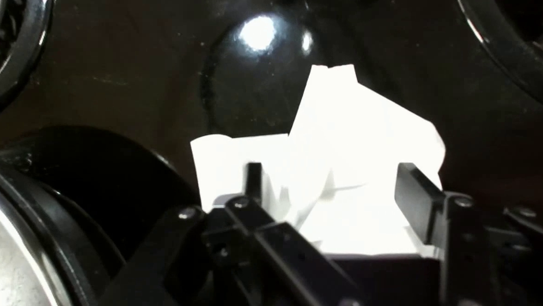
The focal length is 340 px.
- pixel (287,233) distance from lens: 97 millimeters
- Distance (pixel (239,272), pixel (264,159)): 83 millimeters
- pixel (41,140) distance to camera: 214 millimeters
